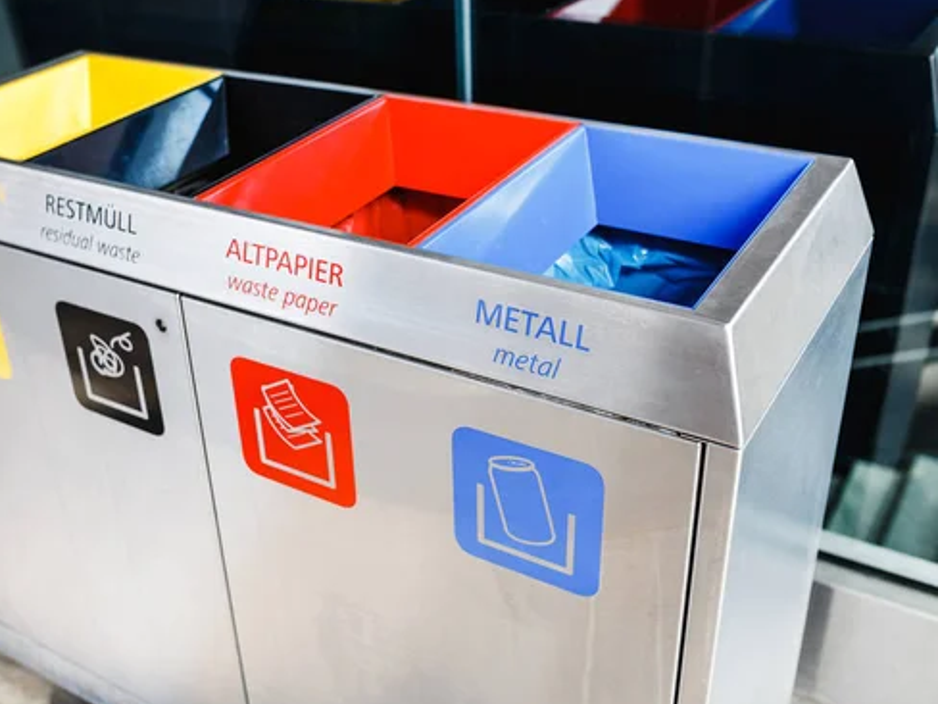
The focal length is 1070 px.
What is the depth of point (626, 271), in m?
1.254
